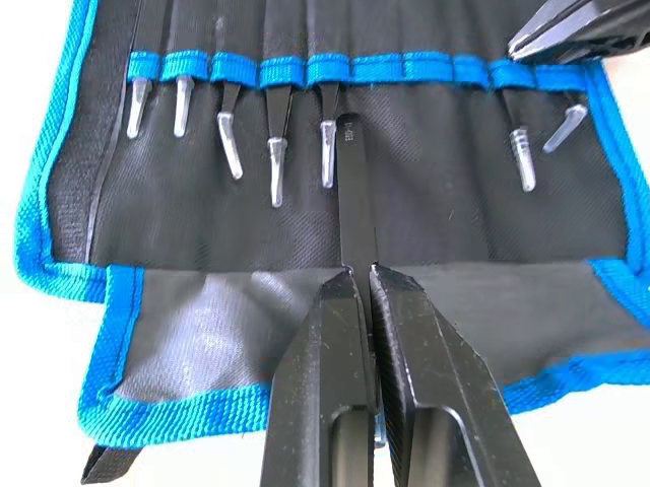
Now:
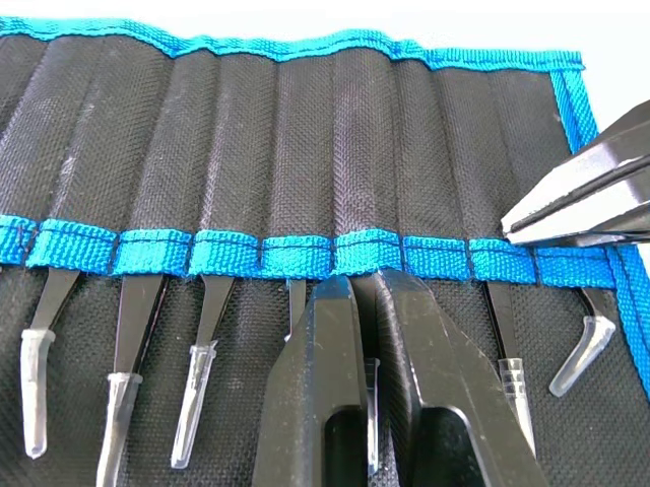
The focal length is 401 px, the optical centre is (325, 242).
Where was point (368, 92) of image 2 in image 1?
out of view
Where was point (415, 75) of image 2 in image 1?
out of view
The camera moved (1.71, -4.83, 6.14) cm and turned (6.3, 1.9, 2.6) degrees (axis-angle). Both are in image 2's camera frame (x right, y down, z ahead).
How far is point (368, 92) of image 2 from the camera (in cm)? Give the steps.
Match in image 1: out of view, so can't triangulate
Depth by eye ≈ 12.9 cm
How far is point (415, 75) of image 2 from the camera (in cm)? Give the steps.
Match in image 1: out of view, so can't triangulate
Depth by eye ≈ 13.9 cm
